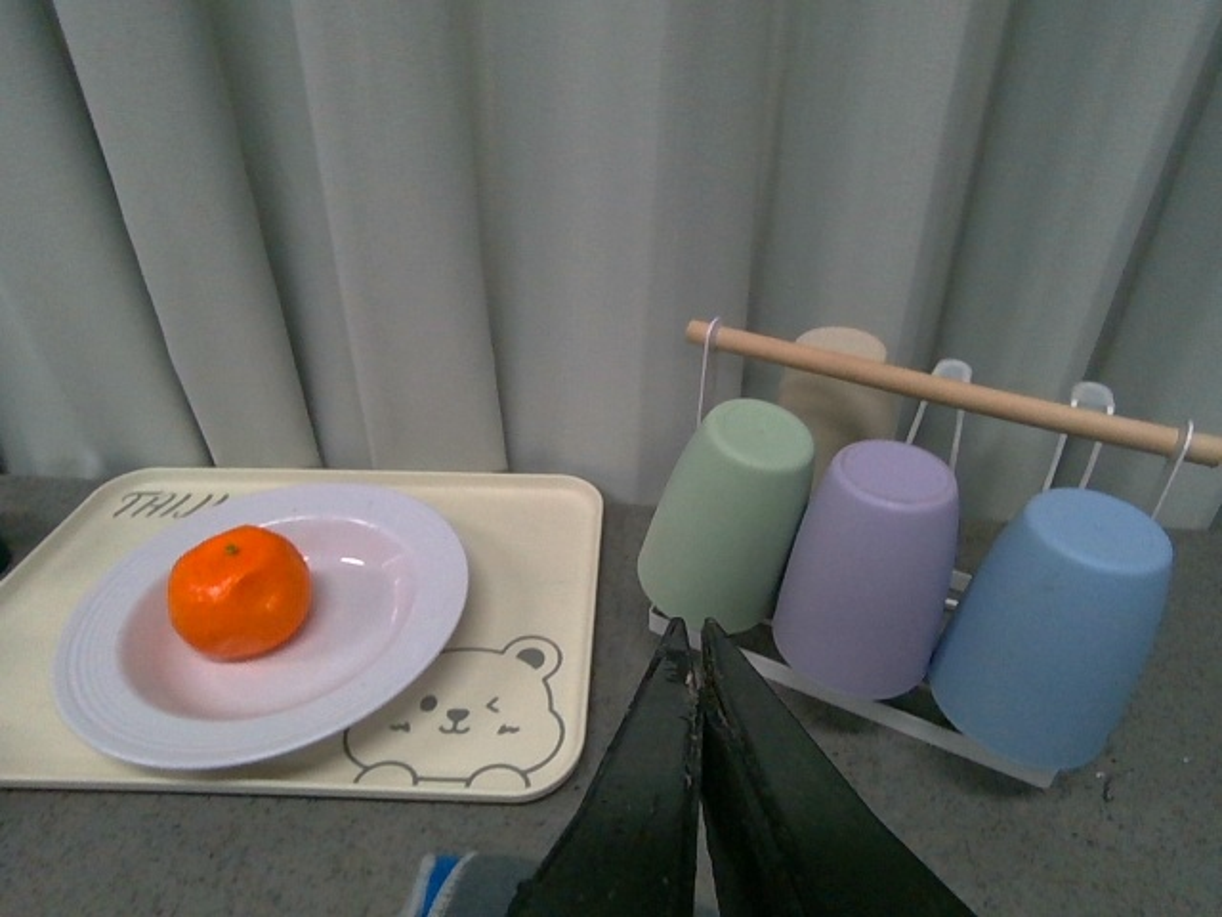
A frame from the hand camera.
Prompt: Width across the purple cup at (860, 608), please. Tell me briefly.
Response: About 6.7 cm, judging by the image.

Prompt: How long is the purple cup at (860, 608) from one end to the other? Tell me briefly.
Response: Estimated 12.0 cm.

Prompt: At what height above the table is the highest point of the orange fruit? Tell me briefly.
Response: It reaches 7.0 cm.

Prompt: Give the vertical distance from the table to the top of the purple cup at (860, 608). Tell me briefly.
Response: Its top is 16.5 cm up.

